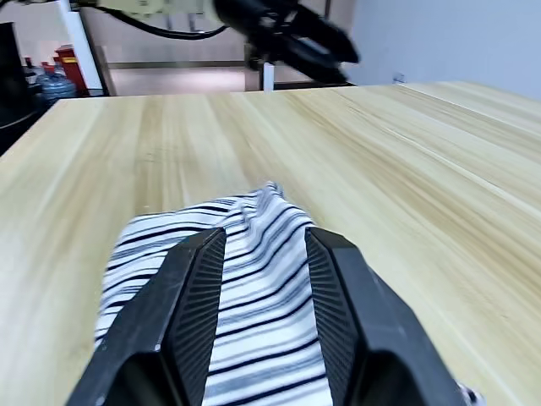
Q: The point at 79,177 further away than the point at 250,223? Answer yes or no.
A: yes
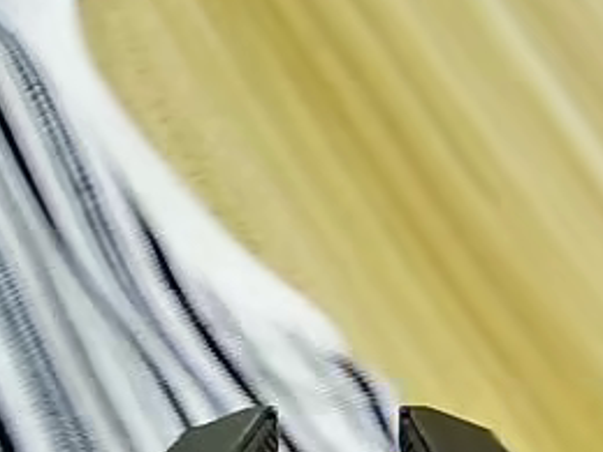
Q: The point at 594,432 further away than the point at 244,334? Answer yes or no.
A: yes
